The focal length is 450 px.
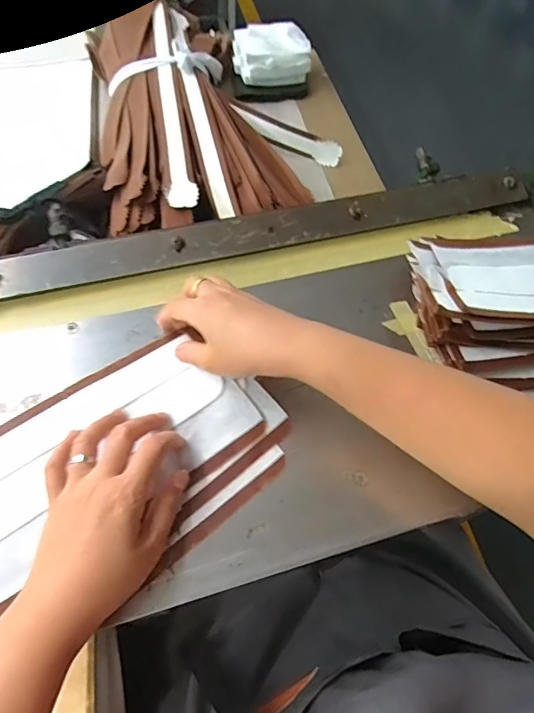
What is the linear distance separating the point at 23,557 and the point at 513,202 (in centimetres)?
56.8

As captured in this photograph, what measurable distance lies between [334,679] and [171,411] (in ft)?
0.843

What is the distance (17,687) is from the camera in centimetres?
22.4

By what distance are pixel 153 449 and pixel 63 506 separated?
64mm

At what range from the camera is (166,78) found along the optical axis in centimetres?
69.5

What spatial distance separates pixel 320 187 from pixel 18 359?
532mm

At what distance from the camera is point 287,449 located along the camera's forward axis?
345mm

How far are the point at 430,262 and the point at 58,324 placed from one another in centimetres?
33.3

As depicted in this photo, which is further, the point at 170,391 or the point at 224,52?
the point at 224,52

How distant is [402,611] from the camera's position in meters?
0.419

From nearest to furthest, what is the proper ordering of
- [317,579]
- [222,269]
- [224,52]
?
[222,269] → [317,579] → [224,52]

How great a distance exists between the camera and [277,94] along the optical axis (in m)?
0.850

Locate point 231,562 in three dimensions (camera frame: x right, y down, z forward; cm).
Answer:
(-2.4, 13.9, 30.5)

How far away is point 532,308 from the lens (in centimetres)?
36.5

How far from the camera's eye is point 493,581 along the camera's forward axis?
47.6 cm

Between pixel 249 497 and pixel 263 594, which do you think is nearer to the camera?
pixel 249 497

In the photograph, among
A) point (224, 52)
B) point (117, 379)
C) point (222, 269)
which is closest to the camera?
point (117, 379)

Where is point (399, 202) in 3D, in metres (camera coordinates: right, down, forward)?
(0.137, -0.158, 0.465)

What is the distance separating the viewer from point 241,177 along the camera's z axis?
62.3cm

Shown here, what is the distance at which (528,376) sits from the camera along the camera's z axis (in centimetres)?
37.1

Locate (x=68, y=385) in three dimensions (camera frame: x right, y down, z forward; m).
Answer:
(-0.161, 0.023, 0.367)

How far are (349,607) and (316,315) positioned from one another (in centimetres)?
28.4

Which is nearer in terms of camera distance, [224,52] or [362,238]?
[362,238]
